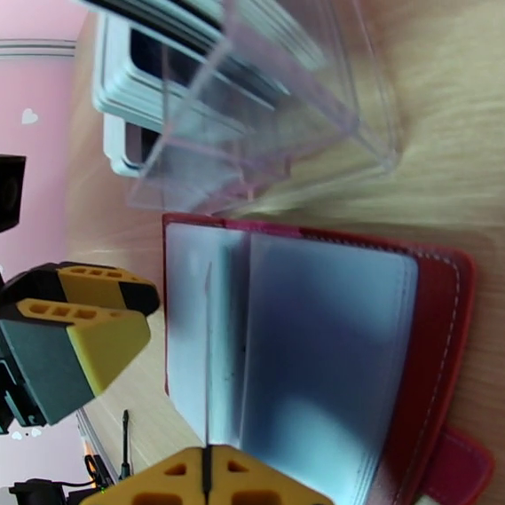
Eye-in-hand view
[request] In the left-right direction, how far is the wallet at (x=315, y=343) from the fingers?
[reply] Right: 1.1in
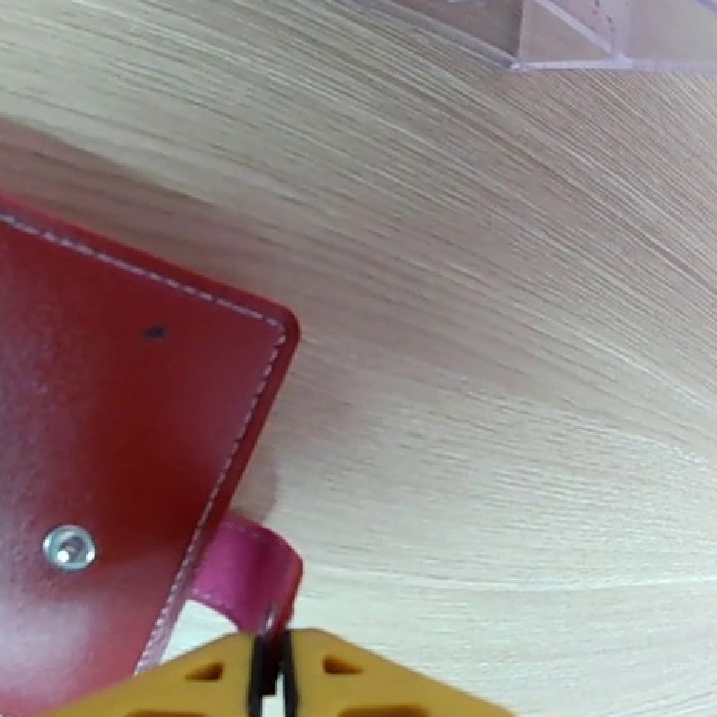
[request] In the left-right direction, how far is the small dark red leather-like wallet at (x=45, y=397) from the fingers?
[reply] Left: 1.5in
